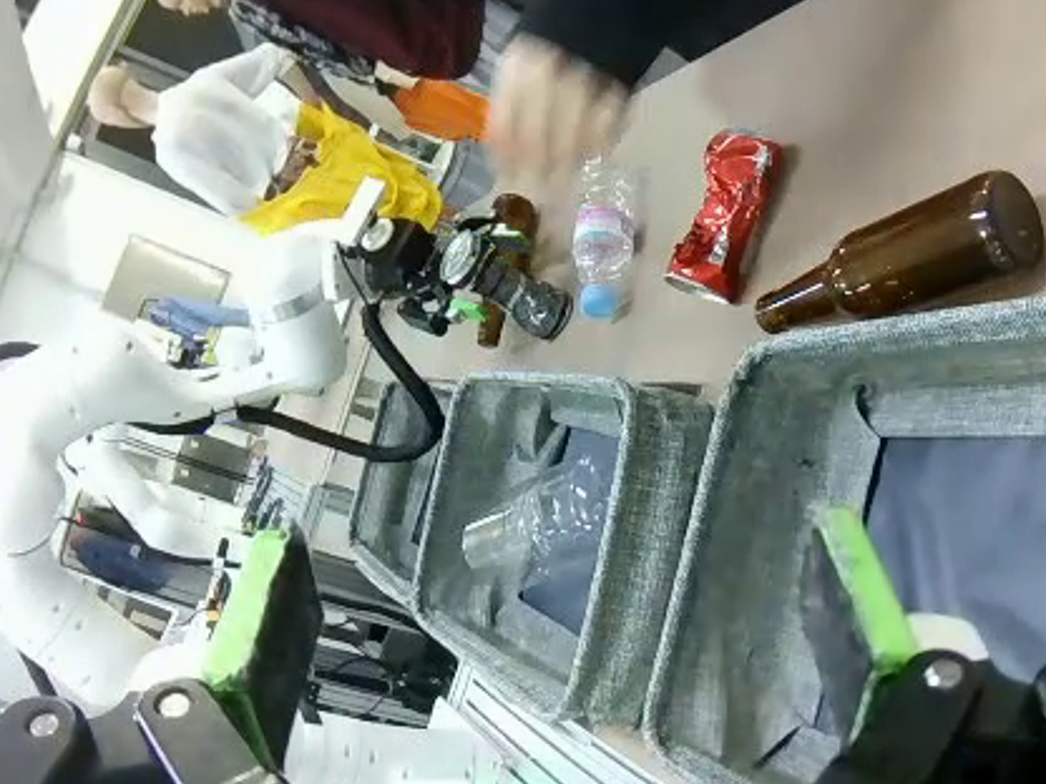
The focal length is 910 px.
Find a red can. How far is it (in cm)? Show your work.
Location: (740, 159)
Edge pixels: (698, 292), (752, 133)
Apparent span = √((752 - 698)² + (292 - 133)²) = 168 px
Physical span ≈ 12.4 cm
Depth = focal length × physical span / apparent span = 910 × 12.4 / 168 = 67.2 cm
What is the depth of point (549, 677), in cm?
60.5
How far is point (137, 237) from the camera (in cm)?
576.1
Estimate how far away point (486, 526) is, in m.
0.732
